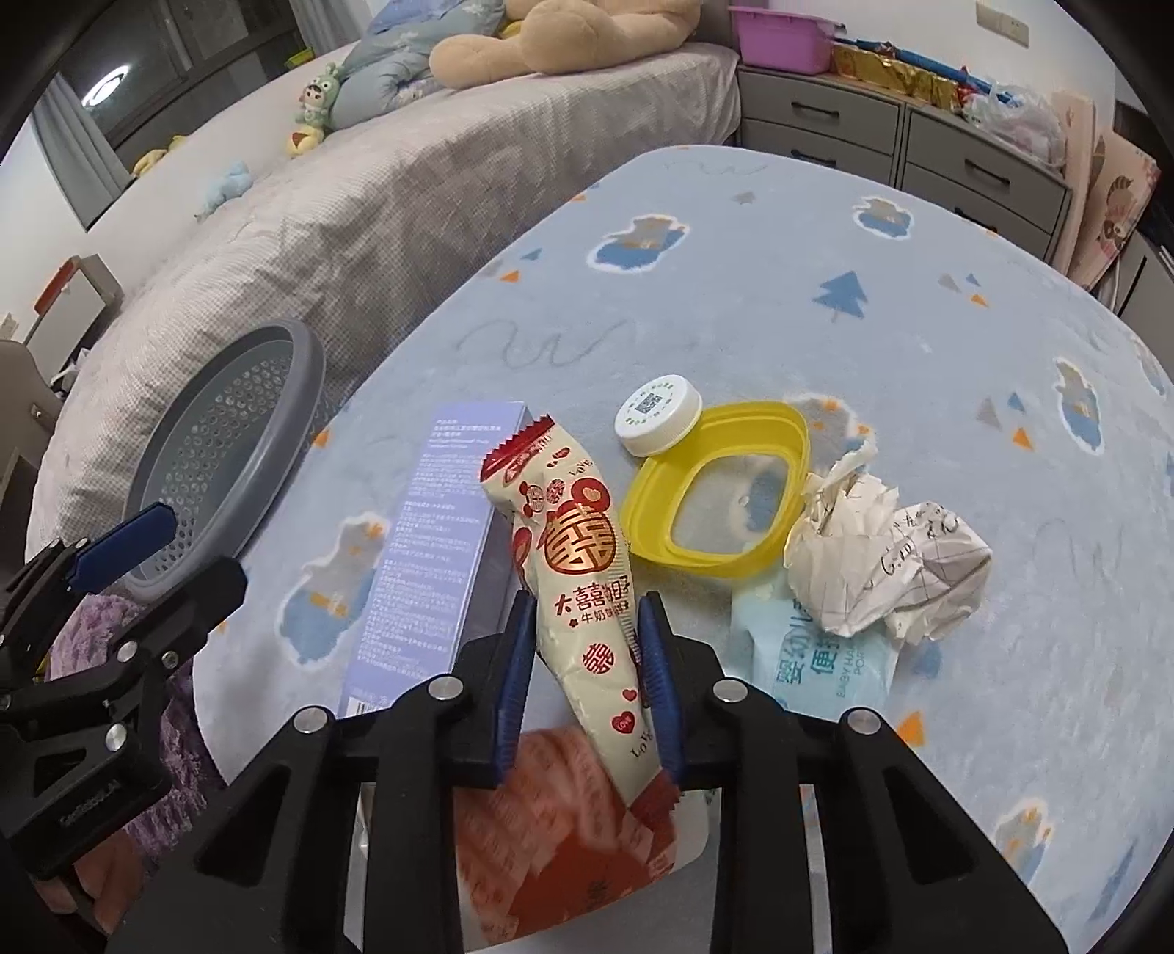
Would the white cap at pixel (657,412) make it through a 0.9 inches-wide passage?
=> No
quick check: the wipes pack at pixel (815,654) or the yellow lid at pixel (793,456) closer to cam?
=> The wipes pack
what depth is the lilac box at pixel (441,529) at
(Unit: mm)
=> 163 millimeters
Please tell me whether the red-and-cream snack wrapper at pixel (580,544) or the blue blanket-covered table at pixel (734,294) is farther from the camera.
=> The blue blanket-covered table
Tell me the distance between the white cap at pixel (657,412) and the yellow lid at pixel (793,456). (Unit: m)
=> 0.060 meters
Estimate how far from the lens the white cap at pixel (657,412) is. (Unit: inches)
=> 7.1 inches
